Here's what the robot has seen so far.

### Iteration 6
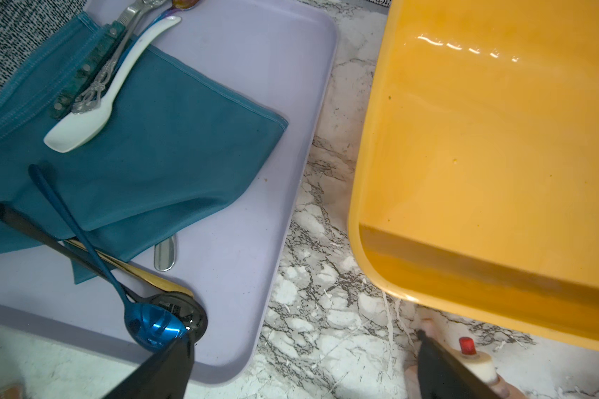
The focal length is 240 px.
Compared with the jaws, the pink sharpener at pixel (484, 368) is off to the right.
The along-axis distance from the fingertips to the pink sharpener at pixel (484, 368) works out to 3.5 cm.

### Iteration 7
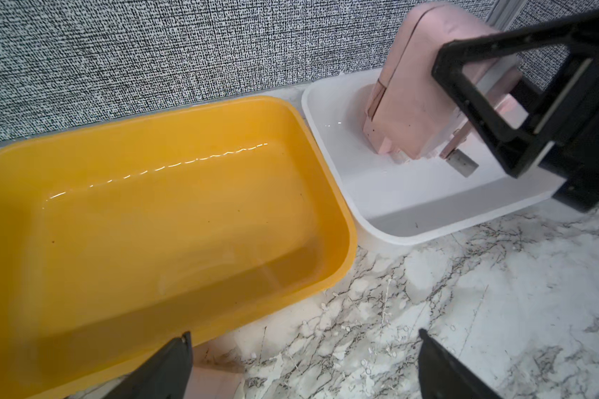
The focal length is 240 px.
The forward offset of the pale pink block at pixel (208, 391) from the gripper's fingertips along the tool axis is 3.0 cm.

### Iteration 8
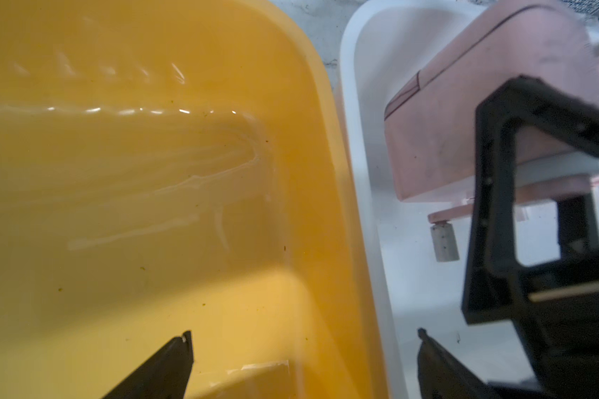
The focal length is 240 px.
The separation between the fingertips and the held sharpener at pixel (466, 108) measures 12.4 cm.

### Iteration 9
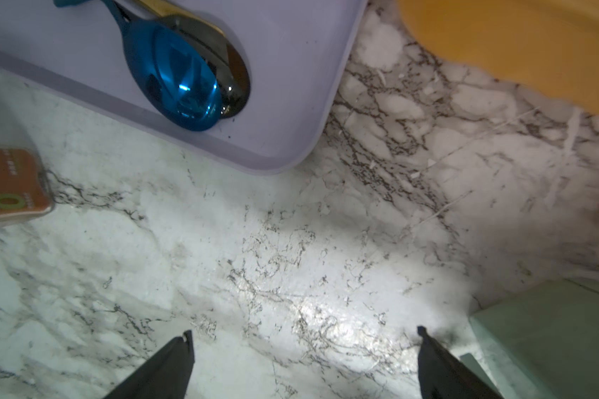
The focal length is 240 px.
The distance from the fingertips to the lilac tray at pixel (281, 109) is 11.3 cm.
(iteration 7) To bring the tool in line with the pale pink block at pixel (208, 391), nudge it left.
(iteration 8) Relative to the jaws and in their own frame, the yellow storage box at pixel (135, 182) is 9.8 cm to the left, 3.9 cm up and 7.3 cm forward.
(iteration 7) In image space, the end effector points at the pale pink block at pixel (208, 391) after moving down.
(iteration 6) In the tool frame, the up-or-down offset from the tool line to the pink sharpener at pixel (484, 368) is 7.0 cm down.
